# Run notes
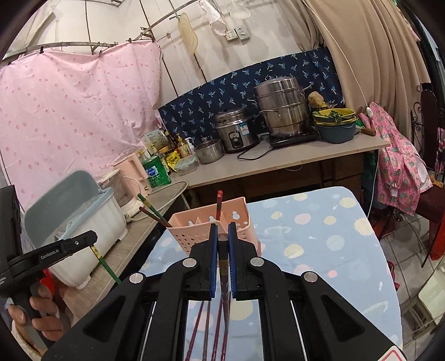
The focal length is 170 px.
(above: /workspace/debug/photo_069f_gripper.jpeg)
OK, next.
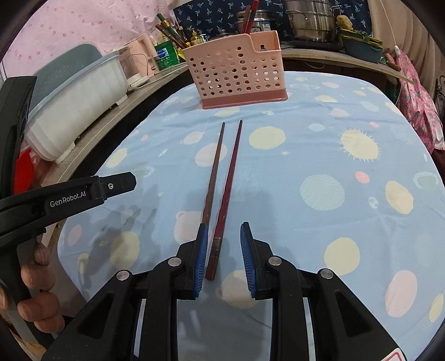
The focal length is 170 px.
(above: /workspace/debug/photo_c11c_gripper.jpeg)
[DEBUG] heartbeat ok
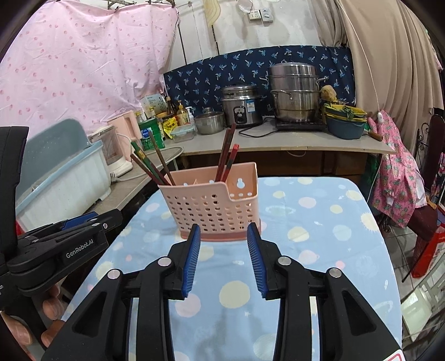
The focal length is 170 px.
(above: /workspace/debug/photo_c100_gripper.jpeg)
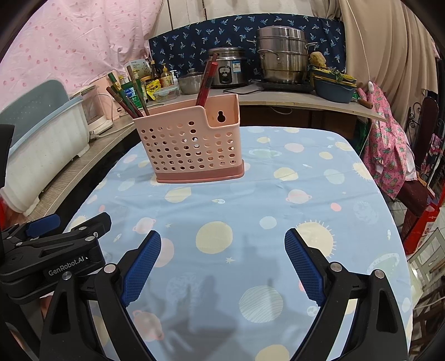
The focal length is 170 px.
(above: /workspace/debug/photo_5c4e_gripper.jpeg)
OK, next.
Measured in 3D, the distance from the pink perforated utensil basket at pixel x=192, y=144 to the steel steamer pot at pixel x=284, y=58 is 73 centimetres.
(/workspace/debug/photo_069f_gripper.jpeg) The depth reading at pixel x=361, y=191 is 80 centimetres.
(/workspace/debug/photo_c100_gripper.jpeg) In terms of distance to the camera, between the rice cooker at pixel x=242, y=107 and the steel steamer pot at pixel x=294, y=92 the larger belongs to the rice cooker.
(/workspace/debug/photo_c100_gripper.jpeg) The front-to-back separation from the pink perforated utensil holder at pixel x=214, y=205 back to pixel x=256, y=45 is 63 centimetres.
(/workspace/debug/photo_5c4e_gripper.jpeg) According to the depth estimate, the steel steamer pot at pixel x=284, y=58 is 63 centimetres from the camera.
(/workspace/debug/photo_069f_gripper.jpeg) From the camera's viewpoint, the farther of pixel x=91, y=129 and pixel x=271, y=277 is pixel x=91, y=129.
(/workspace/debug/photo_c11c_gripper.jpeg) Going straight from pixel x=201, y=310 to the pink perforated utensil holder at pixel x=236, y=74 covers 35 centimetres.
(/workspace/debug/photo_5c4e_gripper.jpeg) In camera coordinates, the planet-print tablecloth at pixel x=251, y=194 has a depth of 29 centimetres.
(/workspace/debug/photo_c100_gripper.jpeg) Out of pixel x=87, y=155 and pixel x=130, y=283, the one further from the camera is pixel x=87, y=155.
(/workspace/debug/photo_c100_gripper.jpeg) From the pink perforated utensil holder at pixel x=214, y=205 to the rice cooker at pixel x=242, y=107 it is 78 centimetres.
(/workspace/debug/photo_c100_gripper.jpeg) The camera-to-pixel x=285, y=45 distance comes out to 88 centimetres.
